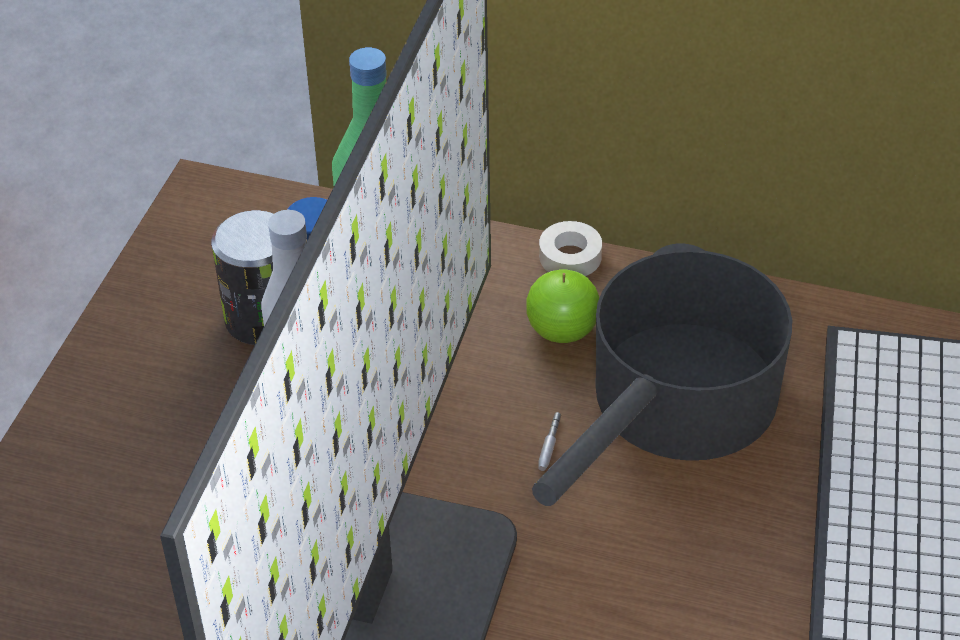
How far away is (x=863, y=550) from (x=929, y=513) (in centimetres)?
7.2

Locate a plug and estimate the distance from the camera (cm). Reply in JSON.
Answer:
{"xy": [549, 444], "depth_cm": 161.1}

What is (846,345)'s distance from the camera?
1.681 meters

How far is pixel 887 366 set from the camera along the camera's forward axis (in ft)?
5.444

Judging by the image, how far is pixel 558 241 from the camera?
1790mm

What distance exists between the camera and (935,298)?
2206mm

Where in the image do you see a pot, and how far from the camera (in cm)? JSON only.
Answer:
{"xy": [685, 345], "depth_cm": 169.9}

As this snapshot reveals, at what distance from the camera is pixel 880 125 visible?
205.1 centimetres

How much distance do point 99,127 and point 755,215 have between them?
5.170 feet

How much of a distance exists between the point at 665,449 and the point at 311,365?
538 millimetres

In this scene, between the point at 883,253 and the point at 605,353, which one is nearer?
the point at 605,353

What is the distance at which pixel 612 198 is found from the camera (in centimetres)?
224.9

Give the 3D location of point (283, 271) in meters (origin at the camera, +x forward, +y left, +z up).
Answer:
(1.510, 0.162, 0.040)

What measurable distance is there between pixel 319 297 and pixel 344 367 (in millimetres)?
98

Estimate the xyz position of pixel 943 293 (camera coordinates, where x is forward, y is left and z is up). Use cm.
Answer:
(219.7, -55.4, 3.2)

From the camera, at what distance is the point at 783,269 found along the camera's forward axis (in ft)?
7.372

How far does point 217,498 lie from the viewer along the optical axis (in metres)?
1.015

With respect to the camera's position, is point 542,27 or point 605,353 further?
point 542,27

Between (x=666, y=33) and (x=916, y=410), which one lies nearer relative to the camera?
(x=916, y=410)
